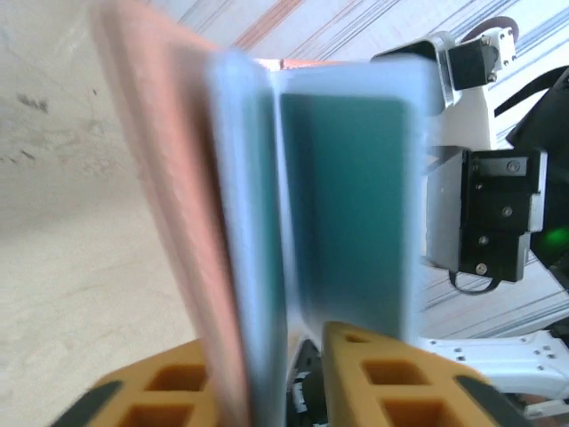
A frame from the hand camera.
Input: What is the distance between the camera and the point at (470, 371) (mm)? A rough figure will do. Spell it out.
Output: sixty-five millimetres
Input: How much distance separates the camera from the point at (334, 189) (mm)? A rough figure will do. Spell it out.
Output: eighty-nine millimetres
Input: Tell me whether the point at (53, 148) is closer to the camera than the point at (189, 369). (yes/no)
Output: no
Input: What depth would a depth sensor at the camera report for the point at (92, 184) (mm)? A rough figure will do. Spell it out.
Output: three hundred sixty-nine millimetres
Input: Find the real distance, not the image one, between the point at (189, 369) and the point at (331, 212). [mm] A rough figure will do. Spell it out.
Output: fifty millimetres
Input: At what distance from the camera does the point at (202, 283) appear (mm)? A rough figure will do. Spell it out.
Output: fifty-seven millimetres
